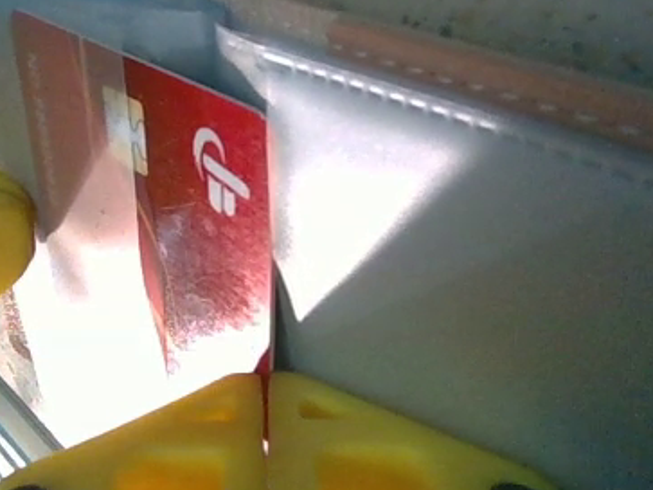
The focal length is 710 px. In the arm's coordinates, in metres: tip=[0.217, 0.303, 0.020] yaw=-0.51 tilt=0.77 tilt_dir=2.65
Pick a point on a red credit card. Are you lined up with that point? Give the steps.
Red credit card: at (152, 197)
Going straight down, the gripper lands at: (312, 374)
Offset right in the image: about -0.020 m
Offset up in the image: about 0.024 m
Image right, in the arm's axes = (cos(yaw), sin(yaw)) = (cos(-0.51), sin(-0.51)) = (0.873, -0.488)
Image up, in the arm's axes = (-sin(yaw), cos(yaw)) = (0.488, 0.873)
Move = offset right * image right + offset up * image up = -0.020 * (0.873, -0.488) + 0.024 * (0.488, 0.873) = (-0.006, 0.031) m
Goal = tip + move = (0.217, 0.303) + (-0.006, 0.031) = (0.211, 0.334) m
Length of the move = sqrt((-0.006)^2 + 0.031^2) = 0.032 m
Lined up (within 0.02 m)? 0.032 >= 0.02, so no
